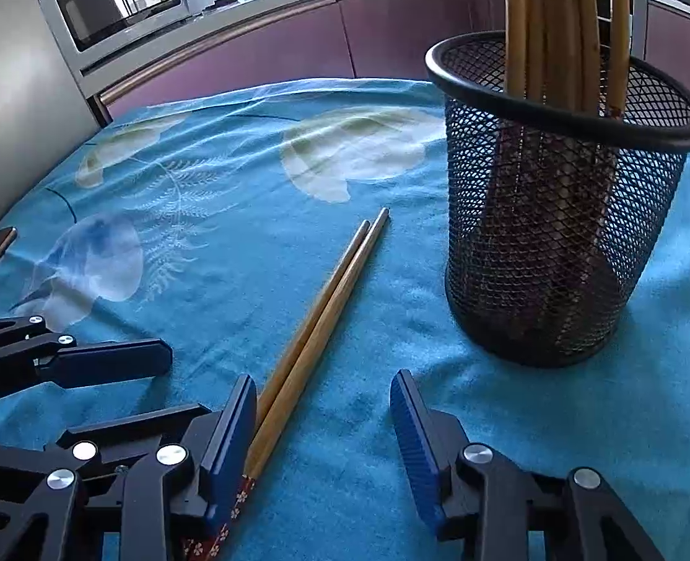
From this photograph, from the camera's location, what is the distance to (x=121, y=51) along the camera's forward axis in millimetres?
661

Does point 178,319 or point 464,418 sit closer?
point 464,418

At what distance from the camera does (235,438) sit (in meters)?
0.09

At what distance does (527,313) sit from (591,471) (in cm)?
6.0

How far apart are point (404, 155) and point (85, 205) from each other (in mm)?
288

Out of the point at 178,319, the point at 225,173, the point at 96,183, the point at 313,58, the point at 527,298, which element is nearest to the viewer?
the point at 527,298

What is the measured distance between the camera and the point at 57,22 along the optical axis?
50.5 cm

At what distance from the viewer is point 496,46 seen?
0.11 meters

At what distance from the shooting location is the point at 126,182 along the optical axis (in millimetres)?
299

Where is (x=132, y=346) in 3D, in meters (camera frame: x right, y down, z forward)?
(-0.091, 0.028, 0.143)

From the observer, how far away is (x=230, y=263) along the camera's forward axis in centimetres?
19.7

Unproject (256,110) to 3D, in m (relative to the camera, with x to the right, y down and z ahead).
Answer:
(-0.082, -0.162, 0.330)

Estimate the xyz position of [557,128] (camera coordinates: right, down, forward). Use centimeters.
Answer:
(4.4, -3.1, 6.5)

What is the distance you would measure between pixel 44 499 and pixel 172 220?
0.702 feet

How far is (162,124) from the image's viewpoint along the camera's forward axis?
0.38m

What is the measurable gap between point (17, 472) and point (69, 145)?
1.892ft

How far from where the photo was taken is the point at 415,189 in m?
0.21

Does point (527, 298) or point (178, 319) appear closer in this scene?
point (527, 298)

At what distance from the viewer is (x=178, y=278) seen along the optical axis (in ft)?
0.65

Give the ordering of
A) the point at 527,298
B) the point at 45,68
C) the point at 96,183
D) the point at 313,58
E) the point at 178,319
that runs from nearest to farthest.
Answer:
1. the point at 527,298
2. the point at 178,319
3. the point at 96,183
4. the point at 45,68
5. the point at 313,58

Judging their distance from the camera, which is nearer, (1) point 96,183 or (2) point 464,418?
(2) point 464,418

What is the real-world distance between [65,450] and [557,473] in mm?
153

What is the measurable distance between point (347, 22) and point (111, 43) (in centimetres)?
66.5
